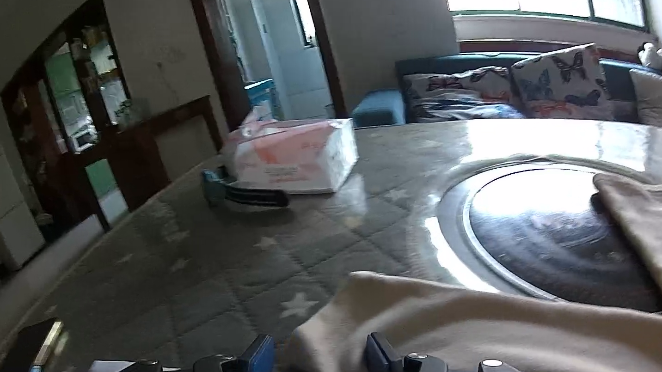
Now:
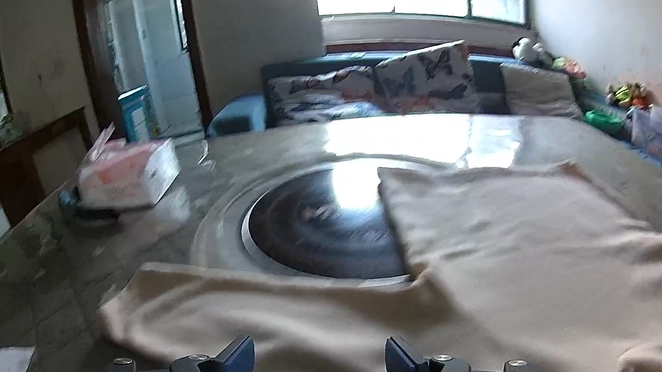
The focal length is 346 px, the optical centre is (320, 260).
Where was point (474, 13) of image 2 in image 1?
[596, 14]
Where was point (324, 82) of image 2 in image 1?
[462, 81]
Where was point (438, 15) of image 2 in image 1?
[562, 15]
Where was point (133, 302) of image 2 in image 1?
[346, 324]
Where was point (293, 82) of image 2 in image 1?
[430, 79]
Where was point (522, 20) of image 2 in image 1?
[641, 23]
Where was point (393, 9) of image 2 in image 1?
[518, 8]
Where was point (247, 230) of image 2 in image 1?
[472, 234]
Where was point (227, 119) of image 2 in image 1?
[370, 112]
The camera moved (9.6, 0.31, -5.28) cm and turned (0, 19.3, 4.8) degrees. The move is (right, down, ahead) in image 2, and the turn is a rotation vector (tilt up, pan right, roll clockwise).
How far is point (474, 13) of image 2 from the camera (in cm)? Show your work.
Same point in image 1: (596, 14)
Lens distortion: too large to triangulate
Depth by eye ≈ 220.1 cm
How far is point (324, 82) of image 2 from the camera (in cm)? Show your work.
Same point in image 1: (462, 81)
Lens distortion: too large to triangulate
Depth by eye ≈ 172.7 cm
